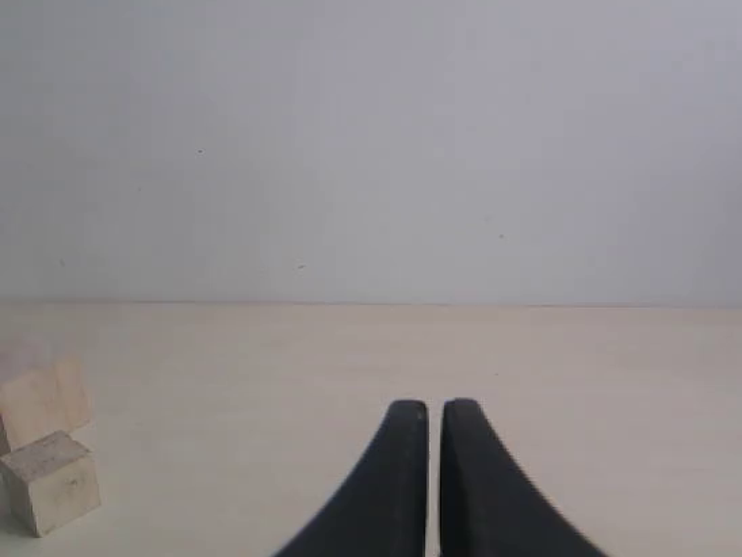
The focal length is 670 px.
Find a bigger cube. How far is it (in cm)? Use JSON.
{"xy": [44, 396], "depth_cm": 48.1}
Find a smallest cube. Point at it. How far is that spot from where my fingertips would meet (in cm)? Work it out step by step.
Where the fingertips would meet: at (428, 439), depth ≈ 12.0 cm
Smallest cube: at (52, 481), depth ≈ 39.9 cm
Forward = object depth - fingertip depth = 39.9 - 12.0 = 27.9 cm
Right of the fingertips ≈ -22.4 cm
Down from the fingertips ≈ 9.8 cm
Total distance = √(forward² + right² + down²) = √(27.9² + (-22.4)² + 9.8²) = 37.1 cm
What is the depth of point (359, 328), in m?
0.651
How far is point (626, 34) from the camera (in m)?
0.597
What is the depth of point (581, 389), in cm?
55.9
